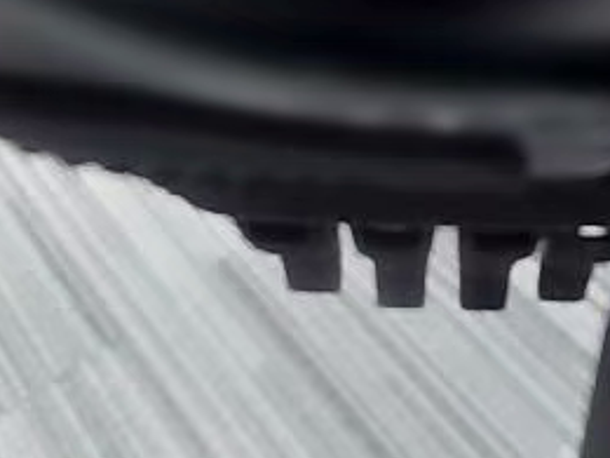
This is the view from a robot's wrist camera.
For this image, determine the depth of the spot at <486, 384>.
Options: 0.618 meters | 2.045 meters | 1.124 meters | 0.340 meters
0.618 meters
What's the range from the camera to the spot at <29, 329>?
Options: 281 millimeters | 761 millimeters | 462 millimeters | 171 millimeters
761 millimeters
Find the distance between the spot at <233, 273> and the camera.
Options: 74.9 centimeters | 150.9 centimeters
74.9 centimeters
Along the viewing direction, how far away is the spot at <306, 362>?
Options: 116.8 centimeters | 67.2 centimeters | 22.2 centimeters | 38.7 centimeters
67.2 centimeters
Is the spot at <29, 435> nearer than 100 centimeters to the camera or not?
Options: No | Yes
Yes
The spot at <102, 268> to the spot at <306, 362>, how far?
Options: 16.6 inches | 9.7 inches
9.7 inches
